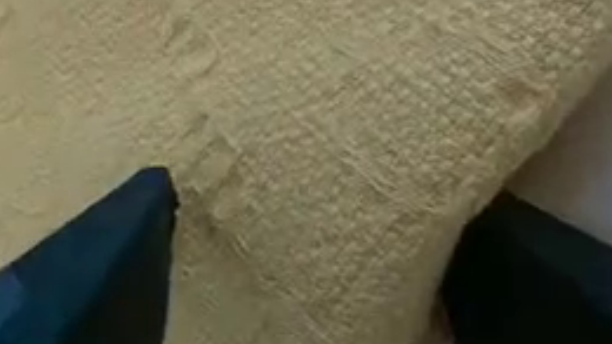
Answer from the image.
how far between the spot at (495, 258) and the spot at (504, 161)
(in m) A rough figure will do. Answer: 0.01 metres or so.
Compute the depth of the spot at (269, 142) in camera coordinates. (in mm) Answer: Roughly 101 millimetres.
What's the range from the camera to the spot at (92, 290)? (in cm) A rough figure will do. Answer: Approximately 7 centimetres.
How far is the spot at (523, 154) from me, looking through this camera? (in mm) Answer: 86 millimetres.
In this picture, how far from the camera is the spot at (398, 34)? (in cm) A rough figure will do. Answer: The depth is 9 centimetres.
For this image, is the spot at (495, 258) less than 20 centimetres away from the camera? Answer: yes
